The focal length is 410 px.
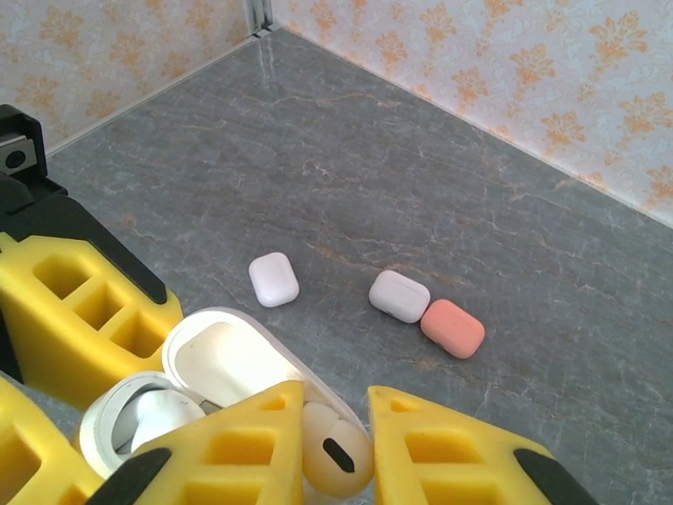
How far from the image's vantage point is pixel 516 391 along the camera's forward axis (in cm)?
39.0

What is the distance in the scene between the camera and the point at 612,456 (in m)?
0.361

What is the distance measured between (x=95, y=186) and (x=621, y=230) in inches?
26.02

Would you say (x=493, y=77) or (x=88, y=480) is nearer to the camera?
(x=88, y=480)

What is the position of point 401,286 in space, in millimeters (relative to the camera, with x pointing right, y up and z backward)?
(63, -39, -427)

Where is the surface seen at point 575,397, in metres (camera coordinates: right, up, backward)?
(0.224, -0.141, -0.388)

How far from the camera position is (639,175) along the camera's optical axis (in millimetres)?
518

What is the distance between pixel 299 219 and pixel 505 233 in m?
0.249

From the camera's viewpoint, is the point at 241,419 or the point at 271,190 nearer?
the point at 241,419

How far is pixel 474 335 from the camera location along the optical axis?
1.312ft

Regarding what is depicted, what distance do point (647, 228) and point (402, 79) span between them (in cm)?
40.4

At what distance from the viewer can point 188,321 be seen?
0.292 feet

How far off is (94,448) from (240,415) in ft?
0.104

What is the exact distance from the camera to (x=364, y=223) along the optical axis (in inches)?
19.53

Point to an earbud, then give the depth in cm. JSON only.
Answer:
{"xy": [337, 456], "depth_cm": 8.1}

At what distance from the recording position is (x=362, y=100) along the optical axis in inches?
24.70

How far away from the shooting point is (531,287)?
0.453m

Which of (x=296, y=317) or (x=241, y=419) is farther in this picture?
(x=296, y=317)
